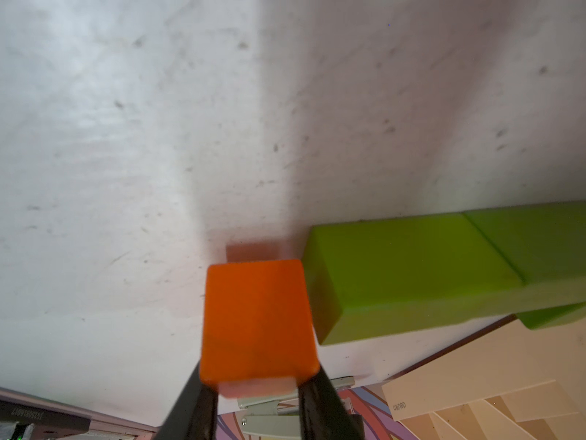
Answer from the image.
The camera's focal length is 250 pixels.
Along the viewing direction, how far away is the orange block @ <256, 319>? approx. 2.8 inches
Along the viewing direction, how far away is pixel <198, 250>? approx. 3.3 inches
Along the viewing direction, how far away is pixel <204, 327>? approx. 2.7 inches
